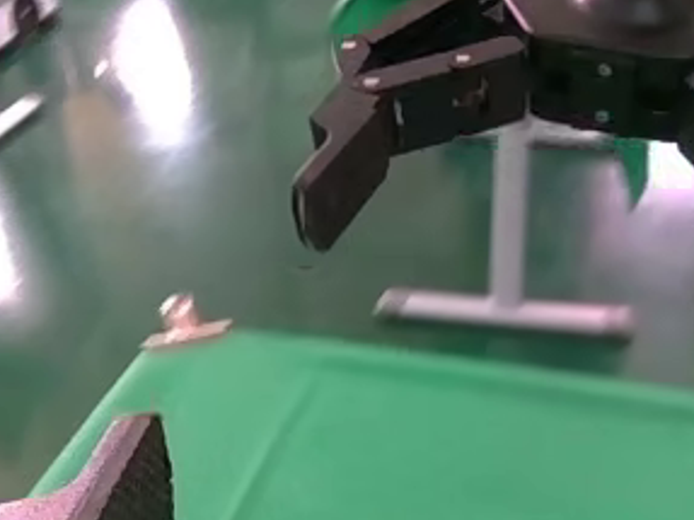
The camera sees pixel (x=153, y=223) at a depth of 2.71 m.
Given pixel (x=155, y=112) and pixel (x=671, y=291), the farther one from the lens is pixel (x=155, y=112).
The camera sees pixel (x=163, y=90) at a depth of 3.44 m.
